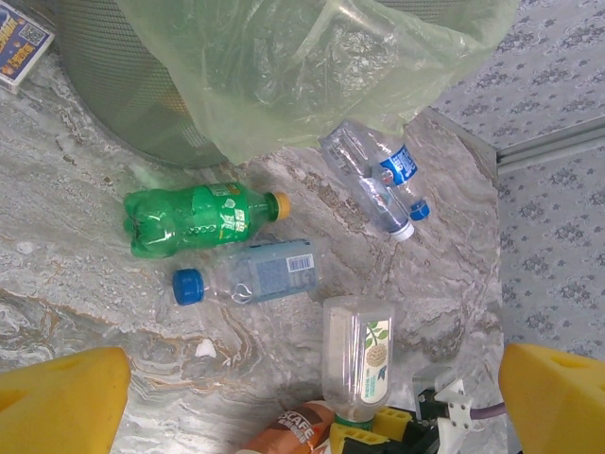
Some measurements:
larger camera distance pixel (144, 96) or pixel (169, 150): Pixel (169, 150)
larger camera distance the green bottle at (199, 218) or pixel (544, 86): Pixel (544, 86)
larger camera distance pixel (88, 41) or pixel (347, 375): Pixel (347, 375)
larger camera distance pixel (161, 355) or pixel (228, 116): Pixel (161, 355)
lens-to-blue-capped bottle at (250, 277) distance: 34.8 cm
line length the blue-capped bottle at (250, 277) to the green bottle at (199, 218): 7.2 cm
